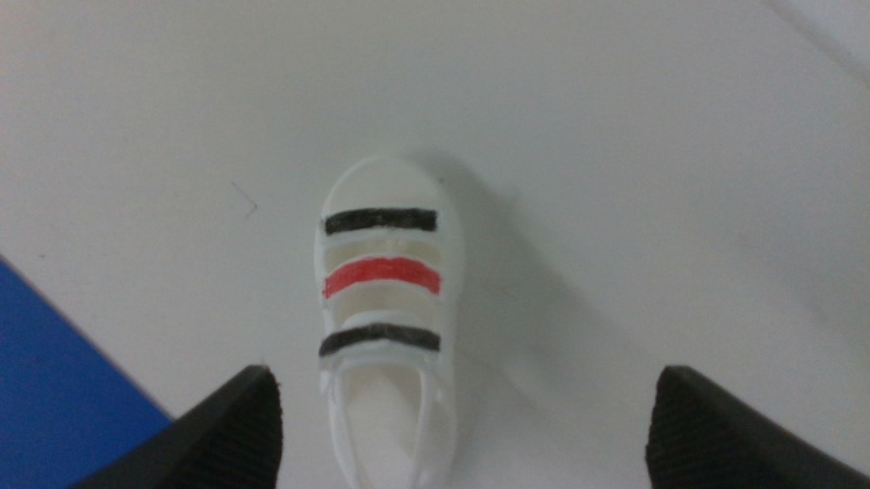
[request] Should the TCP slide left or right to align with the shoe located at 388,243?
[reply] left
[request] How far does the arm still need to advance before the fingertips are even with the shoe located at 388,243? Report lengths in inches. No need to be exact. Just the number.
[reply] 4
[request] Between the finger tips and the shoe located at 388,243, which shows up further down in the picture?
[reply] the finger tips
